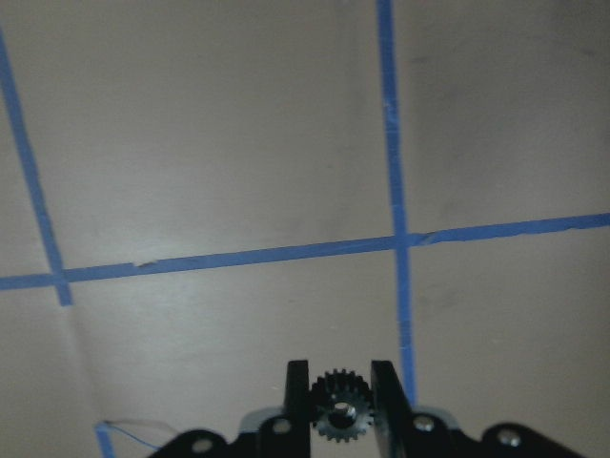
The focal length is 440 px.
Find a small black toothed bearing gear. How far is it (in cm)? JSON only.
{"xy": [341, 396], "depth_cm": 13.4}
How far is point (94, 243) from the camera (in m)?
0.311
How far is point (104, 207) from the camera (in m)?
0.304
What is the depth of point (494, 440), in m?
0.103
